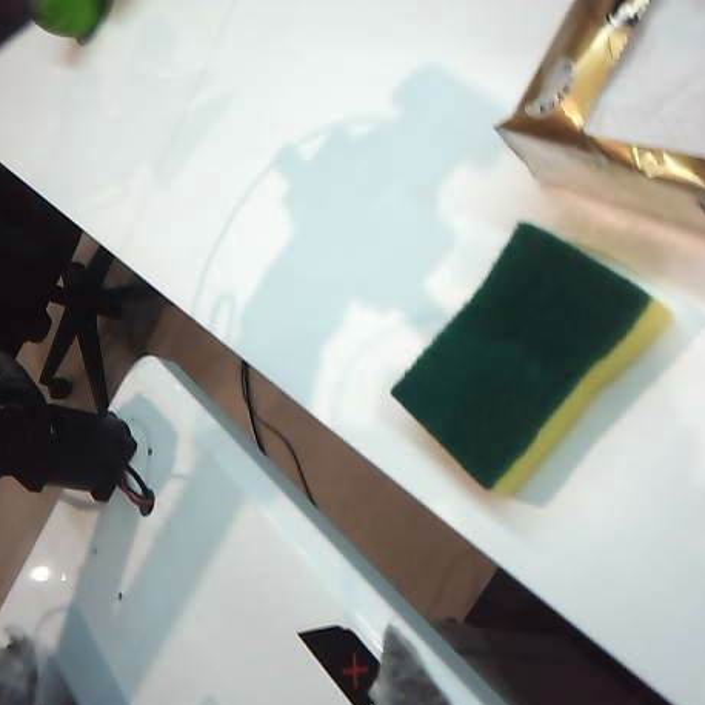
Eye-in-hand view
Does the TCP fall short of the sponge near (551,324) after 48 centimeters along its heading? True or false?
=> false
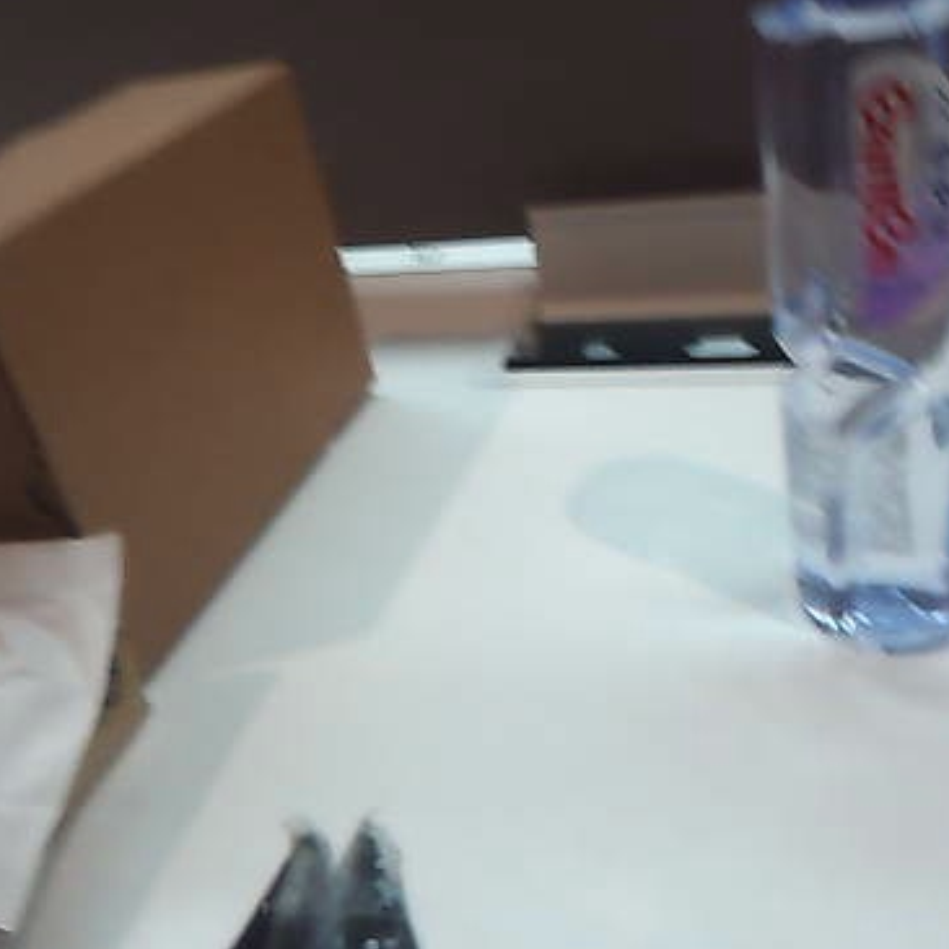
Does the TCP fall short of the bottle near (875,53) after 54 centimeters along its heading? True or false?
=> false
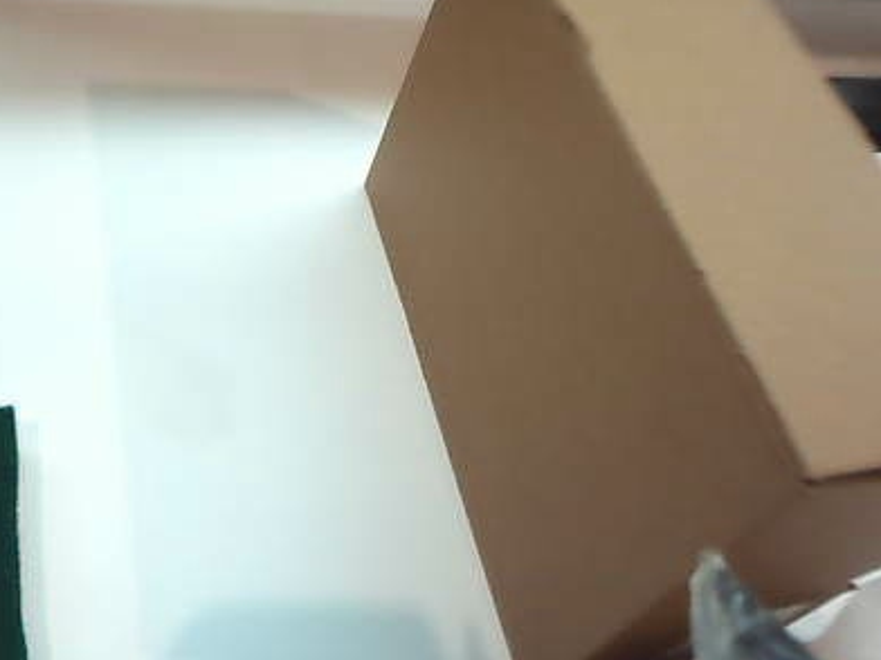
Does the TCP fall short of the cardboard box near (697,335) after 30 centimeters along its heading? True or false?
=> false
